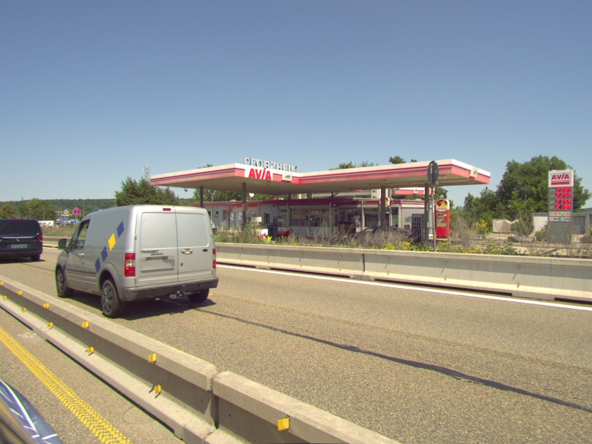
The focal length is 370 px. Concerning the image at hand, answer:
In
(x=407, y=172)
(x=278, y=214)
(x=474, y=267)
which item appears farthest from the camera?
(x=278, y=214)

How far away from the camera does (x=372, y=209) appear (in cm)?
3516

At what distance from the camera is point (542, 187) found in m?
49.0

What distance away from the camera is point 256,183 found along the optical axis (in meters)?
28.9

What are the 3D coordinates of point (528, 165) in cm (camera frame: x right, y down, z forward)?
(3418, -807, 5279)

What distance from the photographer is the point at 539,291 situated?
699cm

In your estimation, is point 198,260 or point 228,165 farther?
point 228,165

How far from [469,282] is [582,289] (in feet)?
6.57

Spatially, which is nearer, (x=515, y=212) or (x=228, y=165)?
(x=228, y=165)

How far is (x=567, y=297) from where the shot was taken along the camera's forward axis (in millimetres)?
6699

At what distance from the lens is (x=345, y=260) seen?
10.3m

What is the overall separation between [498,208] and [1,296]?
57165mm

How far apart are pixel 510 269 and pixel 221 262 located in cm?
580

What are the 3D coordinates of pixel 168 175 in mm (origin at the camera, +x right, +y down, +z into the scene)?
(-10496, -3747, 30823)

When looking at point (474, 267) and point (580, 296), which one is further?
point (474, 267)

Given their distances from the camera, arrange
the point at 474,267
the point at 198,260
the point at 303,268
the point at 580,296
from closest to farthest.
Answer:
the point at 198,260 < the point at 580,296 < the point at 474,267 < the point at 303,268

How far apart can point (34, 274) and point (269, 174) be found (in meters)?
16.5

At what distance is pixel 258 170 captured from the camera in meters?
25.9

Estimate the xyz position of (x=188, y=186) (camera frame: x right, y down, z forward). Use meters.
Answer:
(-9.25, -2.99, 32.22)

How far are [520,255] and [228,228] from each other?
19.2 feet

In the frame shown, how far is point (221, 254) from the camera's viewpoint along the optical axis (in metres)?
5.90

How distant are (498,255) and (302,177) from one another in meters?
21.8

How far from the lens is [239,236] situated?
6213mm
